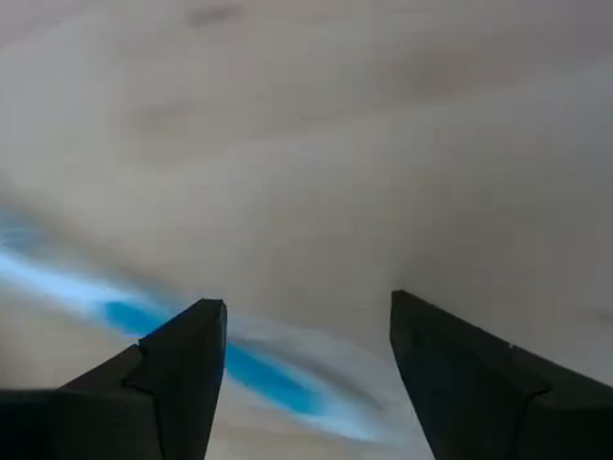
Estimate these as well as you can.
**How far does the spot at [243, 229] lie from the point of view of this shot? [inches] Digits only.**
4.2

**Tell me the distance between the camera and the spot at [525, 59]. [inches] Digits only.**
3.3

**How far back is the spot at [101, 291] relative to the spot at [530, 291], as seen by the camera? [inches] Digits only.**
1.1

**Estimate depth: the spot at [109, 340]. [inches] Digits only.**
5.0

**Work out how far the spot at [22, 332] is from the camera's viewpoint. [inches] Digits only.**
5.4

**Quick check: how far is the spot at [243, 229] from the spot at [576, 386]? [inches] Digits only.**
2.9

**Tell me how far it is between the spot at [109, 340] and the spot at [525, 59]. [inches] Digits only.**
5.3

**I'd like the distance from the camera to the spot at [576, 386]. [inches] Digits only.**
2.5

